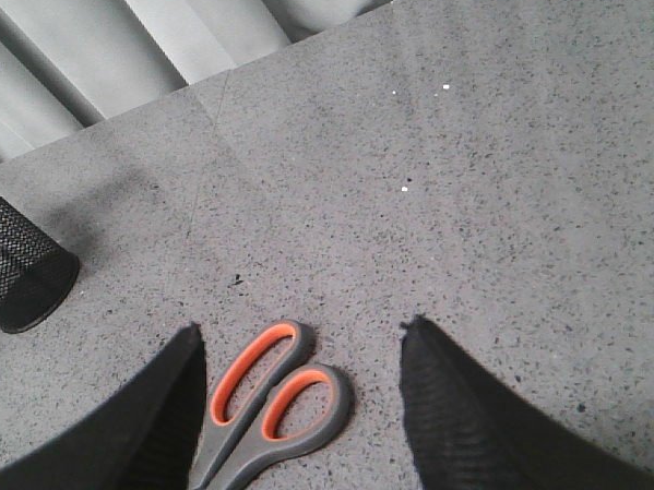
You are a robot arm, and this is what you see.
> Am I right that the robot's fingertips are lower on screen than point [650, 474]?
No.
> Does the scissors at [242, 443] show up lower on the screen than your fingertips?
Yes.
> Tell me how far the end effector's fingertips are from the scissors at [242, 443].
Roughly 17.6 centimeters.
